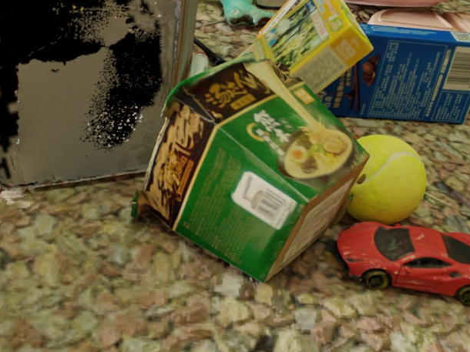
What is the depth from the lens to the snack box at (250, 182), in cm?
46.8
